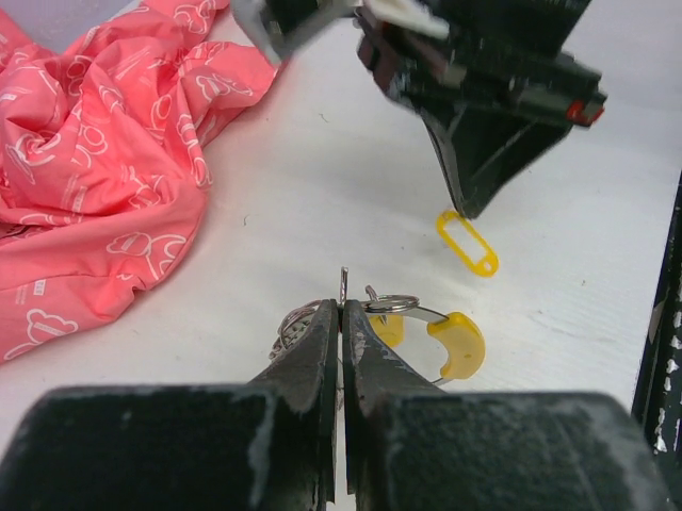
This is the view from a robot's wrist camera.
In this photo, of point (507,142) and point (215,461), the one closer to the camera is point (215,461).
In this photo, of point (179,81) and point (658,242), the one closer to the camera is point (658,242).
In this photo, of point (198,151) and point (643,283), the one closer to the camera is point (643,283).
